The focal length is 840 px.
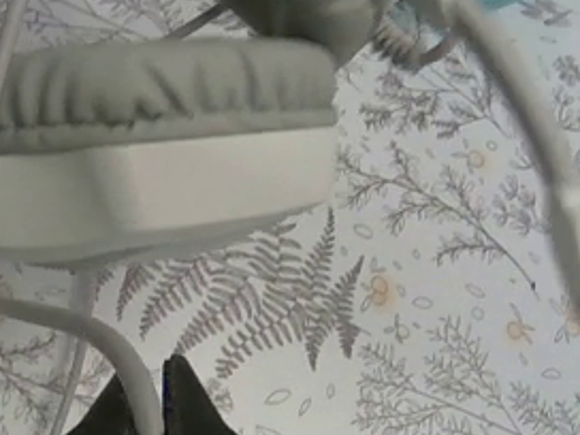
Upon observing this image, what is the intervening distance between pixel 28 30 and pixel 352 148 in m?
0.16

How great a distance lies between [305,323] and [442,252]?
86 millimetres

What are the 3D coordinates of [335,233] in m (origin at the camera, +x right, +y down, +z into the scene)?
(0.020, 0.008, 0.404)

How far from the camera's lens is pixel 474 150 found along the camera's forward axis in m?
0.46

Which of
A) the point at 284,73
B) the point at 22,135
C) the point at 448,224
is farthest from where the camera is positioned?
the point at 448,224

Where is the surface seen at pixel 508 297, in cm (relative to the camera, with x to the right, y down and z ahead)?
(10.8, 4.1, 44.0)

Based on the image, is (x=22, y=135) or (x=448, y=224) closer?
(x=22, y=135)

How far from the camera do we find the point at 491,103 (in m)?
0.47

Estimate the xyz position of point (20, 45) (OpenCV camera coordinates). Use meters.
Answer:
(-0.117, -0.075, 0.357)

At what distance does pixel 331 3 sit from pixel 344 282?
7.94 inches

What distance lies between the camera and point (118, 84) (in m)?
0.18

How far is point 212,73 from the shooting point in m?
0.19

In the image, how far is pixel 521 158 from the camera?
0.47 meters

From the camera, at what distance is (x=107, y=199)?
18.1 centimetres

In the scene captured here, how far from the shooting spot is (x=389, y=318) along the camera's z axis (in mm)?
405

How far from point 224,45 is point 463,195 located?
0.27m

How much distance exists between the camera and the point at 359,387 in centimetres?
38.9

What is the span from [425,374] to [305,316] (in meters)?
0.07

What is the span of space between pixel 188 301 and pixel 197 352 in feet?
0.07

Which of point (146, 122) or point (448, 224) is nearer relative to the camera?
point (146, 122)

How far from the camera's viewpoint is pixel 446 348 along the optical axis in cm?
41.6

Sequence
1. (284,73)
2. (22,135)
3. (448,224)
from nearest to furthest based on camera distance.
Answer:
(22,135)
(284,73)
(448,224)
